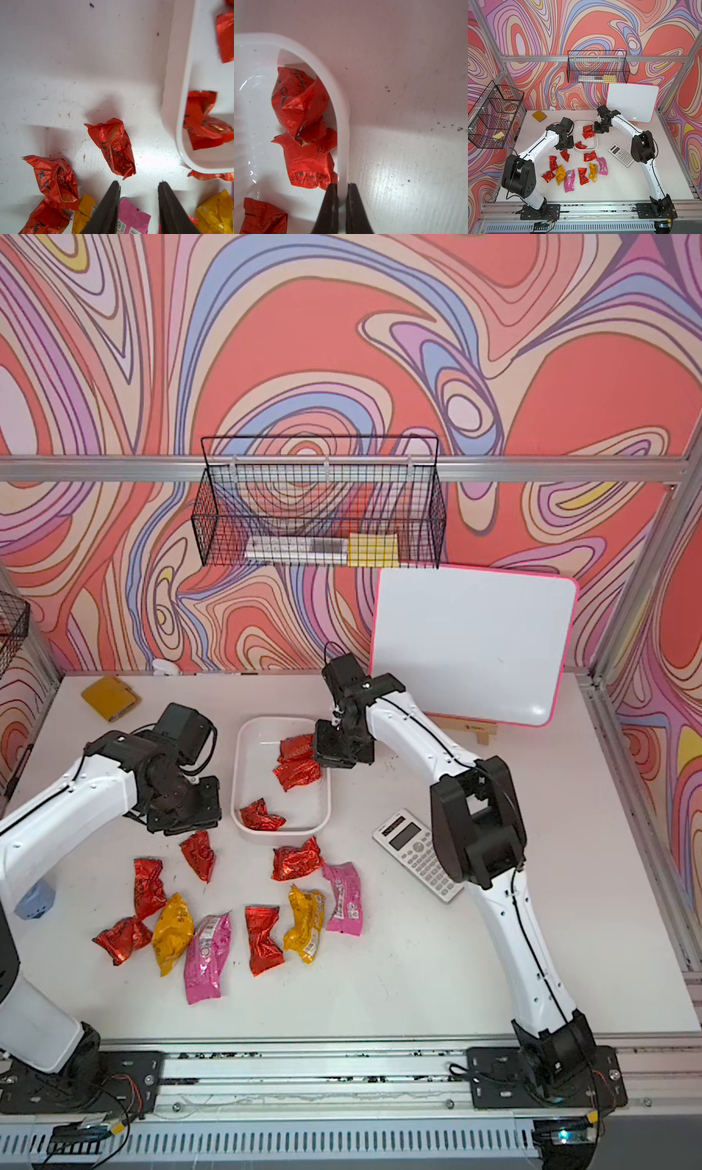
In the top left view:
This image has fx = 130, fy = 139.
In the comparison between point x=61, y=151 and point x=153, y=15, the closer to the camera is point x=153, y=15.
In the comparison between point x=214, y=76 and point x=217, y=139, the closer to the camera is point x=217, y=139.
In the comparison between point x=38, y=138 and point x=120, y=53, the closer to the camera is point x=120, y=53.
